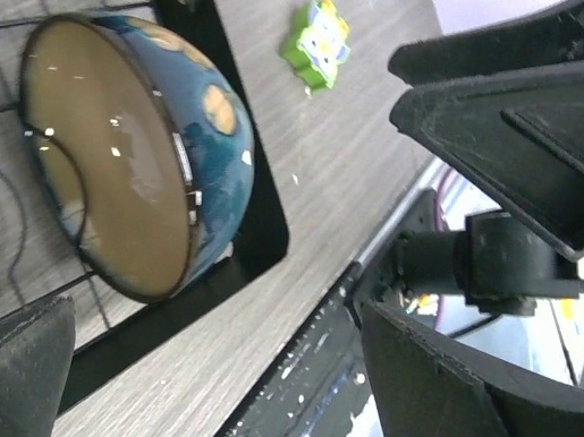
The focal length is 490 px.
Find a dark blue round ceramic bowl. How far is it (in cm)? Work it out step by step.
Position in the image: (135, 120)
Endpoints: (82, 13), (202, 273)
Apparent span = sqrt((202 - 82)^2 + (273 - 13)^2) = 286 px
Actual span: about 10.3 cm
Distance = focal length * actual span / apparent span = 490 * 10.3 / 286 = 17.6 cm
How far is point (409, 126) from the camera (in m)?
0.169
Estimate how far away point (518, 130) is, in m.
0.159
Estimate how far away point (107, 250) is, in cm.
23.3
